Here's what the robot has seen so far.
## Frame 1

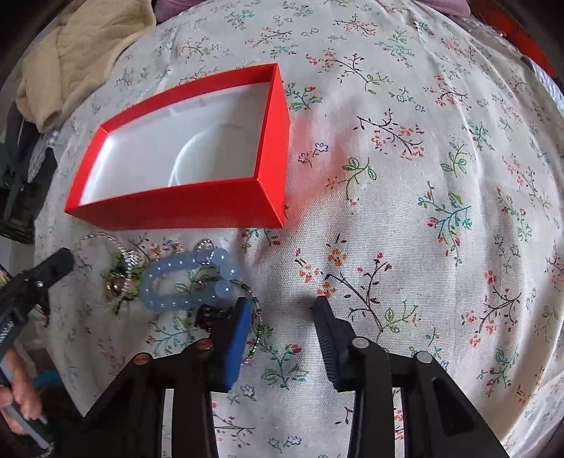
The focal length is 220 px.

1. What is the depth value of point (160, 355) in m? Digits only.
0.131
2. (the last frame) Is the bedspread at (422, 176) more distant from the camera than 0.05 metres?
Yes.
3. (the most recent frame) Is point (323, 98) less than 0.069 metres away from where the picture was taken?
No.
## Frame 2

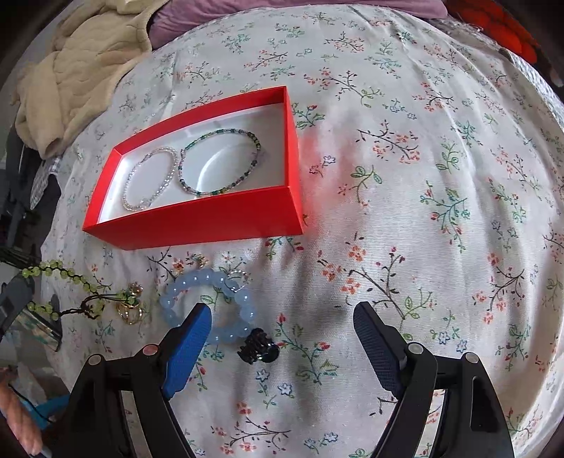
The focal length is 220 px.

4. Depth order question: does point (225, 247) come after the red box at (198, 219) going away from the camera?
Yes.
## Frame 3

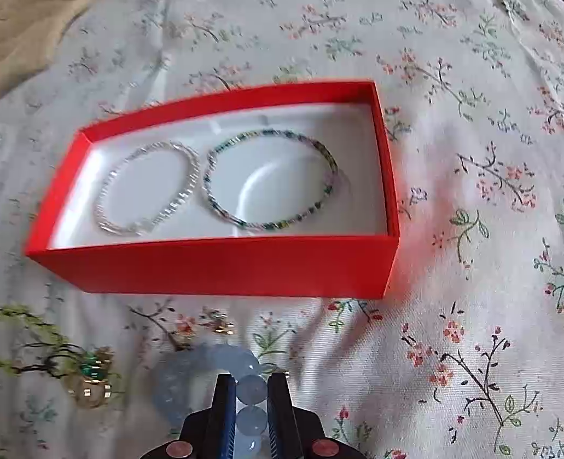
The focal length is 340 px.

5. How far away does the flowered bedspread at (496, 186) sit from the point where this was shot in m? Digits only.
0.171
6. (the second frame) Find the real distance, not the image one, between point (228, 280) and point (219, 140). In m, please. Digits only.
0.103
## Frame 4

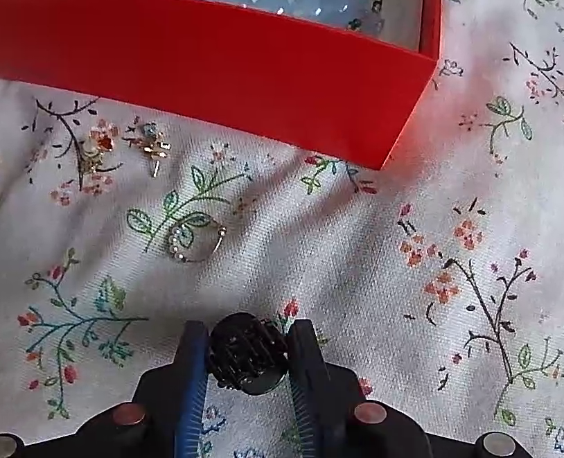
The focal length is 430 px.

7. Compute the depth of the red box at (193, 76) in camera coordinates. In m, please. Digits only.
0.128
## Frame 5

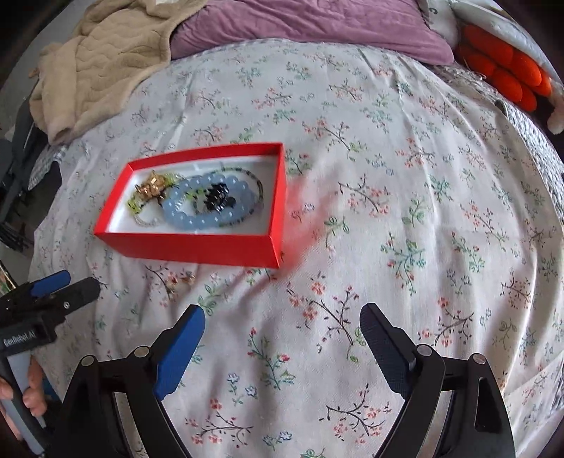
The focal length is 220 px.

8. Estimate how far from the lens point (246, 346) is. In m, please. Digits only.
0.162
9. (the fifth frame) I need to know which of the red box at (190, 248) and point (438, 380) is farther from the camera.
red box at (190, 248)
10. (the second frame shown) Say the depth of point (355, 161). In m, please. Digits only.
0.150
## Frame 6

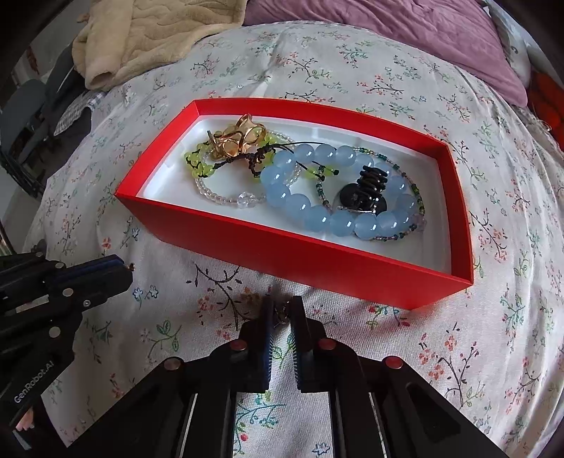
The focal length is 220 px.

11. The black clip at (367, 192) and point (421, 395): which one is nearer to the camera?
point (421, 395)
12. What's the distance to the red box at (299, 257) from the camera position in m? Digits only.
0.088
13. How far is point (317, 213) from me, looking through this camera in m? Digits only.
0.094
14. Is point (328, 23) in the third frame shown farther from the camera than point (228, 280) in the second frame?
Yes.
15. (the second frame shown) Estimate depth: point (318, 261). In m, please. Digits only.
0.137
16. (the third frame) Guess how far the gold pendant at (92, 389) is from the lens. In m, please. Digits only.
0.159
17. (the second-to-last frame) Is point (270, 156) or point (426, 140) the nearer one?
point (270, 156)
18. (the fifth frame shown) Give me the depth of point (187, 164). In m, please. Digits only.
0.190
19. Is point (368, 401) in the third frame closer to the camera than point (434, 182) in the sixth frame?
No.
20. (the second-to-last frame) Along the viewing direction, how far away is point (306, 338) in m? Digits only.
0.157
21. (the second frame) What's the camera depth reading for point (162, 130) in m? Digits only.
0.148
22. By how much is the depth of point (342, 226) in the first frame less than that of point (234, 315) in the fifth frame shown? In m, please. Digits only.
0.049
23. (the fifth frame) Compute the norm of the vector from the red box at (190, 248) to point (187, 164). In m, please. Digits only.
0.092
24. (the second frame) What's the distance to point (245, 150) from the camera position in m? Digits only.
0.136
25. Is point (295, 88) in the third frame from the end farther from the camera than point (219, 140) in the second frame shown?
No.
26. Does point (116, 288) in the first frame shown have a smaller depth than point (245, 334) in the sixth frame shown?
No.
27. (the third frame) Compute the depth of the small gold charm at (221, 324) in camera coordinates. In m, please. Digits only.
0.164
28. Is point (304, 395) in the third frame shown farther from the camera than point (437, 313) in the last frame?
Yes.
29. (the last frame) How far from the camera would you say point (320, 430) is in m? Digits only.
0.091
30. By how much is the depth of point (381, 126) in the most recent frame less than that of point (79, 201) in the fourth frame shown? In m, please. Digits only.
0.033
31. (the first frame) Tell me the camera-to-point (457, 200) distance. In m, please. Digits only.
0.114
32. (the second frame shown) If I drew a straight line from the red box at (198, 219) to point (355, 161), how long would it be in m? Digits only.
0.120
